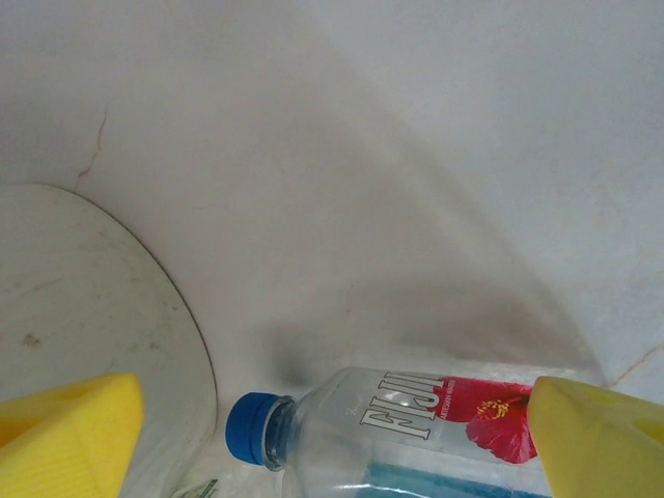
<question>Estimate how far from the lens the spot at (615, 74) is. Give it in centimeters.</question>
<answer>11.3cm</answer>
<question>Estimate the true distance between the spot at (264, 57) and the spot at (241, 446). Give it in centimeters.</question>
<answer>16.0cm</answer>
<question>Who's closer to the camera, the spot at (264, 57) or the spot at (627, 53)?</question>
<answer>The spot at (627, 53)</answer>
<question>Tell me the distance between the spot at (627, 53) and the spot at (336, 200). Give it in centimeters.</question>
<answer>10.1cm</answer>
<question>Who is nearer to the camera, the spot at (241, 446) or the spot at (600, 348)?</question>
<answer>The spot at (600, 348)</answer>
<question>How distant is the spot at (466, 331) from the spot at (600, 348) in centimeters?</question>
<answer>4.5cm</answer>
